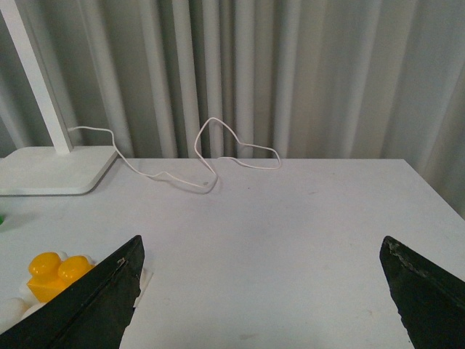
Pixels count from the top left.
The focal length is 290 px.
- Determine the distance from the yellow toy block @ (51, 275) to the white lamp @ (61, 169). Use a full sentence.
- A string stretched from the yellow toy block @ (51, 275) to the white lamp @ (61, 169) would measure 306 mm.
